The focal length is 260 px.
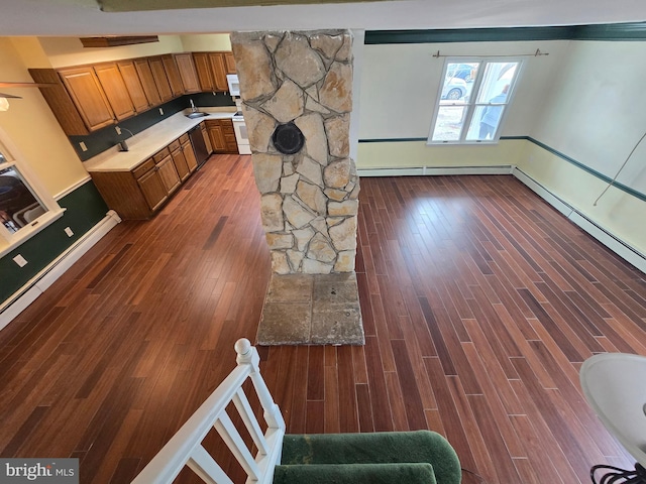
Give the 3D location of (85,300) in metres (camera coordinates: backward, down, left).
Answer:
(-2.72, 0.62, 2.49)

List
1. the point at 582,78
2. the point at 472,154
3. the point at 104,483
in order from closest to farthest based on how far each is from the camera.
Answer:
the point at 104,483 < the point at 582,78 < the point at 472,154

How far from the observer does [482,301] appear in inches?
102

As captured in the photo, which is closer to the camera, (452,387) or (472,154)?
(452,387)

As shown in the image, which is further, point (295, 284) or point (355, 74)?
point (295, 284)

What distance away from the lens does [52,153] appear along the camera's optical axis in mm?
3057

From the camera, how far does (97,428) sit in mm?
1812

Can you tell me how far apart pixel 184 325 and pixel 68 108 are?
298 centimetres

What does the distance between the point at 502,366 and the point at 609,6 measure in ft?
7.61

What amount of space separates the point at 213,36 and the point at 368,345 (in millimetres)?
6267

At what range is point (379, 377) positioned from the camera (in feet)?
6.71

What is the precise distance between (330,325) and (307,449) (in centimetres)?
95

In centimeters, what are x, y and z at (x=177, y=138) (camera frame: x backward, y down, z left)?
(-460, -183, 258)

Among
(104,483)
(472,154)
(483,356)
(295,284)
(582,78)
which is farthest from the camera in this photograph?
(472,154)

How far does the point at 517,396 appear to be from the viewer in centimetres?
191

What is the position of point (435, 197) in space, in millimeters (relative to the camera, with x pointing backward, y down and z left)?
(-4324, -746, -1869)

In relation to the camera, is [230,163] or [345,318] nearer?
[345,318]

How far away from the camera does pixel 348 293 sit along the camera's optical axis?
2664mm

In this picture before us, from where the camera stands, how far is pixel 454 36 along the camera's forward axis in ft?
12.5

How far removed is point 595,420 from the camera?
5.85ft

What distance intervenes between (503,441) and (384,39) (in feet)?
15.7

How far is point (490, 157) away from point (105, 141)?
20.7 ft

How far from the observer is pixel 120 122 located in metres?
4.08
